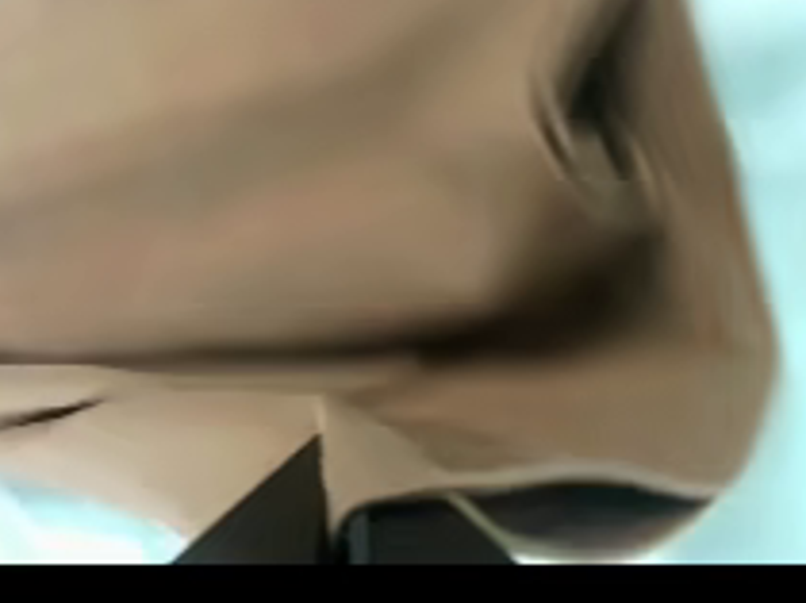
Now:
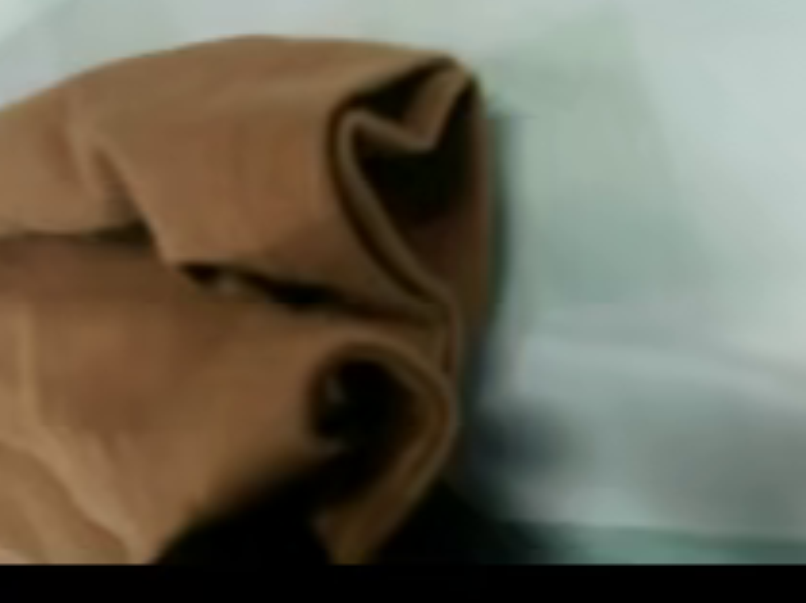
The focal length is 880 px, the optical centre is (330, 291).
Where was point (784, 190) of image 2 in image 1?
out of view
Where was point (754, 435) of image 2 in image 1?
out of view
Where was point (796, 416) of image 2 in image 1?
out of view
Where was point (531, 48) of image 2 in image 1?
out of view
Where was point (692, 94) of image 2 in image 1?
out of view
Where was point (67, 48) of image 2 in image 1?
out of view
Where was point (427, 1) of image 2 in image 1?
out of view
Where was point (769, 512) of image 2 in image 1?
out of view
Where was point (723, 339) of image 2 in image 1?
out of view
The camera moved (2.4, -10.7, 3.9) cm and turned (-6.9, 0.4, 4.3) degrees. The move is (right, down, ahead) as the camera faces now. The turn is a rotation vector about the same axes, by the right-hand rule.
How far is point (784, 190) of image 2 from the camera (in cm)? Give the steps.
In image 1: out of view, so can't triangulate
Estimated depth: about 9.8 cm
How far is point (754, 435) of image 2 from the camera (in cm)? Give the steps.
In image 1: out of view, so can't triangulate
Estimated depth: about 11.5 cm
